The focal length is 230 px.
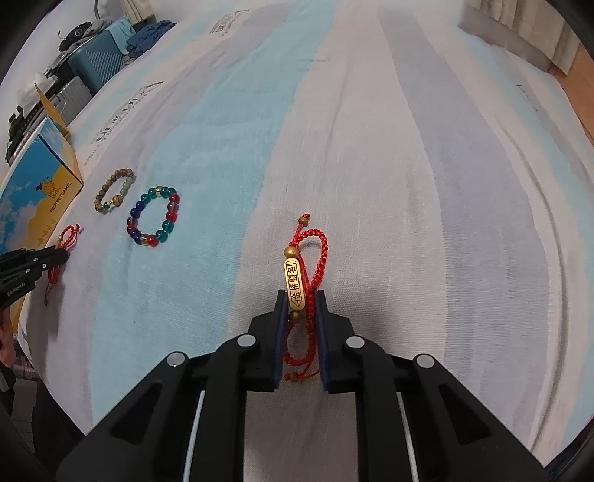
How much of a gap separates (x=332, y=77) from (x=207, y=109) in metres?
0.184

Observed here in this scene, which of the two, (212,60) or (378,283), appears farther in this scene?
(212,60)

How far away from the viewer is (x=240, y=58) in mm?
335

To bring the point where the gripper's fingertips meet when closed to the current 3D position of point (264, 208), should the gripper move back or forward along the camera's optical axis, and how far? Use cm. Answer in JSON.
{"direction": "forward", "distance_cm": 4.0}

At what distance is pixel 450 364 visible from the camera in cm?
11.5

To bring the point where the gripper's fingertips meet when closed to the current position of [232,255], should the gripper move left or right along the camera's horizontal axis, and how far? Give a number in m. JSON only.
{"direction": "left", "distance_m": 0.050}

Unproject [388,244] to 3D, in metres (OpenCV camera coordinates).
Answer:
(0.059, 0.003, 0.152)

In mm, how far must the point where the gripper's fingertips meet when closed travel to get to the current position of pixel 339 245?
48

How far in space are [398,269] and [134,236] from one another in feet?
0.715

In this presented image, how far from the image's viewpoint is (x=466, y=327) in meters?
0.123

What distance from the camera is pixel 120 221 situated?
0.579ft

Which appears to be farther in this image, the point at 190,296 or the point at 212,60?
the point at 212,60

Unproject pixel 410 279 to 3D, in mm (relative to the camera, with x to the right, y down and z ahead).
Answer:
(73, 26, 140)

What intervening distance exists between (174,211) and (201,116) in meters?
0.151

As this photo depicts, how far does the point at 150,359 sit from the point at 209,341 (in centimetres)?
6.0

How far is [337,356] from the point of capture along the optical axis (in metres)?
0.071

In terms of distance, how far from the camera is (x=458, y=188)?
17.0 centimetres

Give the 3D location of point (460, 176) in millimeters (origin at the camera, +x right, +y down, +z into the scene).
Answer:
(153, -62, 177)

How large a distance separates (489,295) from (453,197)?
8.9cm

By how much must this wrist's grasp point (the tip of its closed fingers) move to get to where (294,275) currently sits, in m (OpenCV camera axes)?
(-0.005, -0.018, -0.006)

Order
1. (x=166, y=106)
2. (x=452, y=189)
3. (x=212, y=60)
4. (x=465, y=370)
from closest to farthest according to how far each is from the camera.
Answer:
(x=465, y=370)
(x=452, y=189)
(x=166, y=106)
(x=212, y=60)

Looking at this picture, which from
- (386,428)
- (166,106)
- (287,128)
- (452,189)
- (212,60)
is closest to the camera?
(386,428)

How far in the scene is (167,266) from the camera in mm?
156

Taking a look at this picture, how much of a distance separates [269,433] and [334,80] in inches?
15.58

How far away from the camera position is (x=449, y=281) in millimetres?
138

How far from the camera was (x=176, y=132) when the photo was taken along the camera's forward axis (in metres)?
0.231

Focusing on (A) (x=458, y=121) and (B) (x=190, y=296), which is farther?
(A) (x=458, y=121)
